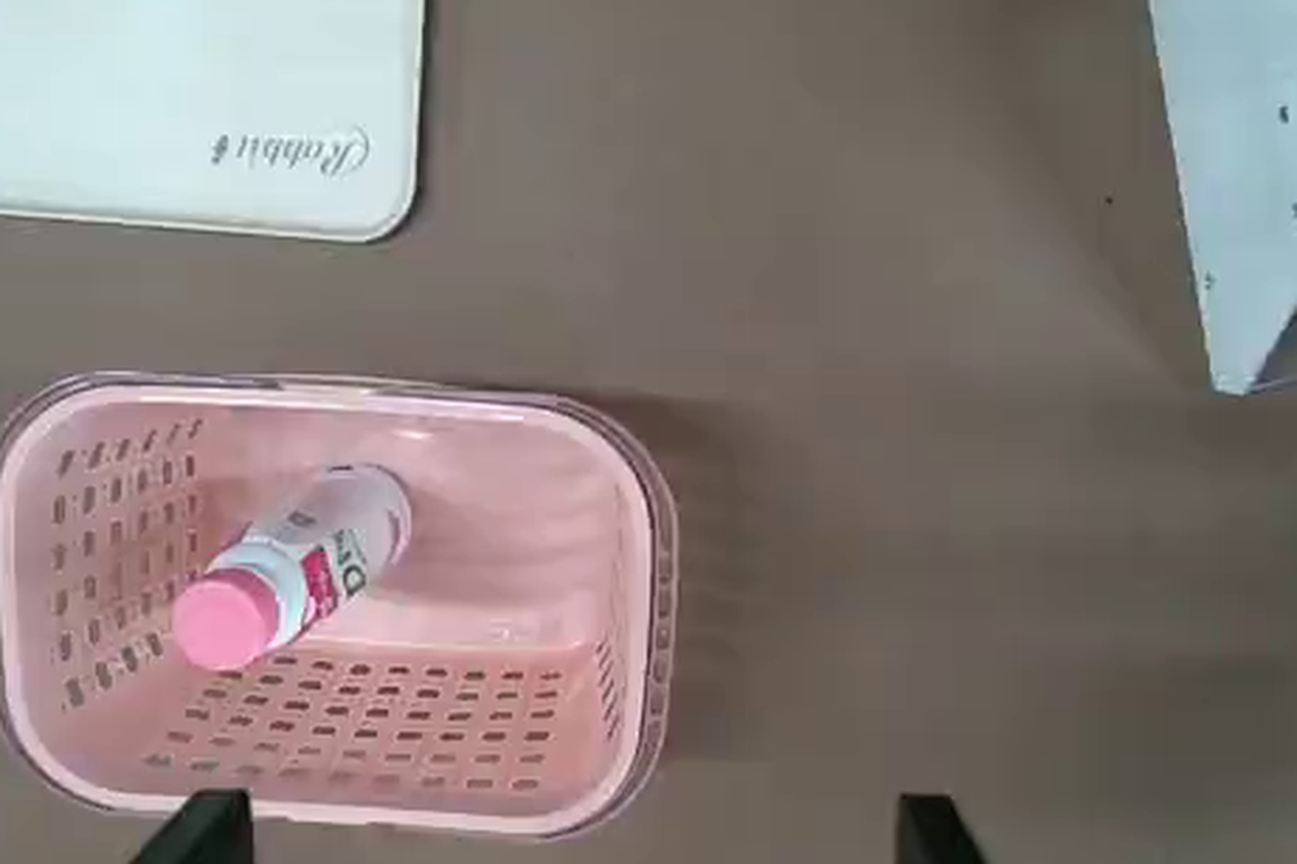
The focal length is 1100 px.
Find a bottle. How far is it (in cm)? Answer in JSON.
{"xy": [308, 558], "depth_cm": 47.9}
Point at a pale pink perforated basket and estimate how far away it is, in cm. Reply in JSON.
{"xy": [482, 693], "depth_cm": 60.6}
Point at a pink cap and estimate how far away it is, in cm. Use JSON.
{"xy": [226, 614], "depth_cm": 43.3}
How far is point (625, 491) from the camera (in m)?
0.459
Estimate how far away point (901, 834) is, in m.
0.134
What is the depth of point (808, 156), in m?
0.604
